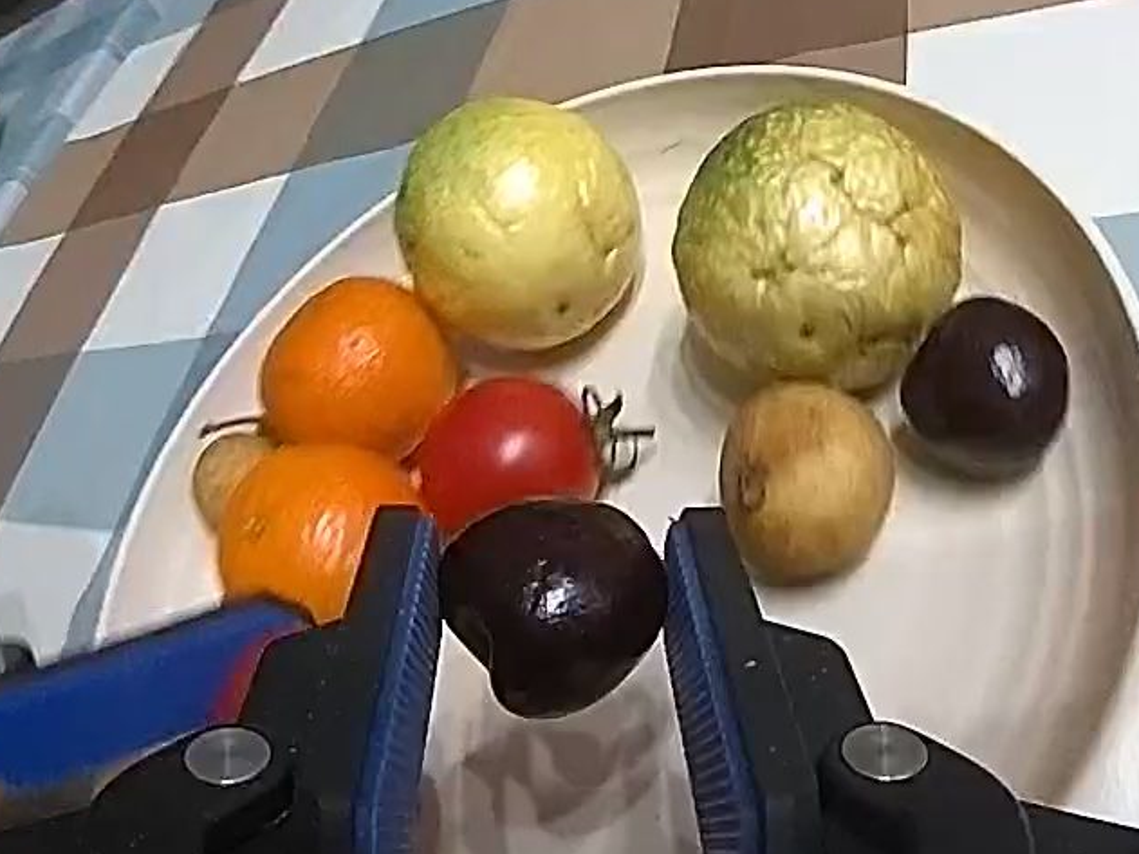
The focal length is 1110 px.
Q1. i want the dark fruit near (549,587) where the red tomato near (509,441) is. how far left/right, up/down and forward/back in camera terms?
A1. 0.6 cm to the left, 0.5 cm up, 7.2 cm forward.

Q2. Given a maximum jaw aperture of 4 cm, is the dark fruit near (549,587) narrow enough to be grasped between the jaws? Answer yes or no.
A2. Yes.

